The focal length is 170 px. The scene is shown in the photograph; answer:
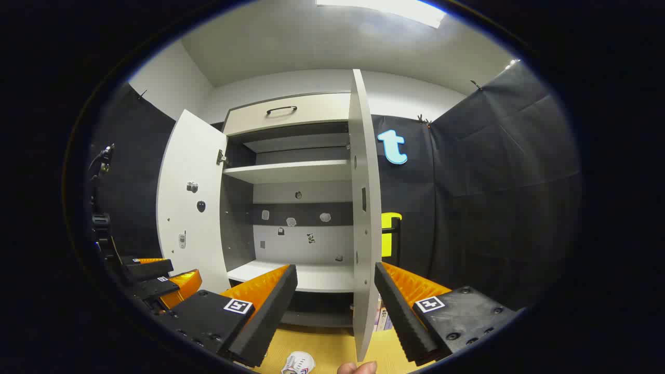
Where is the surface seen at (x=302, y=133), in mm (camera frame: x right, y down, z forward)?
(-120, -250, 592)

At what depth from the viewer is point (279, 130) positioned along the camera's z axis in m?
0.54

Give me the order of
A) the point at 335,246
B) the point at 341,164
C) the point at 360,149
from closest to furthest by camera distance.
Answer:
the point at 360,149, the point at 341,164, the point at 335,246

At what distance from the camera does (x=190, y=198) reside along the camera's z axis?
343 millimetres

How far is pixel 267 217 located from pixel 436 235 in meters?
1.08

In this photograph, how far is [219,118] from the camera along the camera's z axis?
1.51 metres

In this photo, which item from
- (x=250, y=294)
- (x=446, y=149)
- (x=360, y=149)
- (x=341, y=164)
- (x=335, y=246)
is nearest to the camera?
(x=250, y=294)

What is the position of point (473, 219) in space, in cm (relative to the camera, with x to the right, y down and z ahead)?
(80.4, 18.5, 69.9)

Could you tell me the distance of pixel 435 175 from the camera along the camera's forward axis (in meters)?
1.08

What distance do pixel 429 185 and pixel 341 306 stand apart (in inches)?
40.69

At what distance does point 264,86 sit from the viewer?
164.0cm

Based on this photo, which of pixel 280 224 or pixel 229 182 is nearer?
pixel 229 182

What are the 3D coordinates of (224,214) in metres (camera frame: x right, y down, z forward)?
(-0.406, 0.098, 0.522)

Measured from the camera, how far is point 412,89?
1.49m

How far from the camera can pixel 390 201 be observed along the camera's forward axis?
1028 millimetres

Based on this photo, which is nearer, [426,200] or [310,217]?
[310,217]

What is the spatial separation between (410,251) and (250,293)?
111.6cm

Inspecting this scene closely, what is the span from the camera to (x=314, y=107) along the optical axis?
1.719 ft

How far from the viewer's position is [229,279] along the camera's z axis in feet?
1.47

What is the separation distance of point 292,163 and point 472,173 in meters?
0.99

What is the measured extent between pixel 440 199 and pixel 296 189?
0.97 m

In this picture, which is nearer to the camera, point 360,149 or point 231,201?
point 360,149

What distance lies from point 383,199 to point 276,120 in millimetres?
804
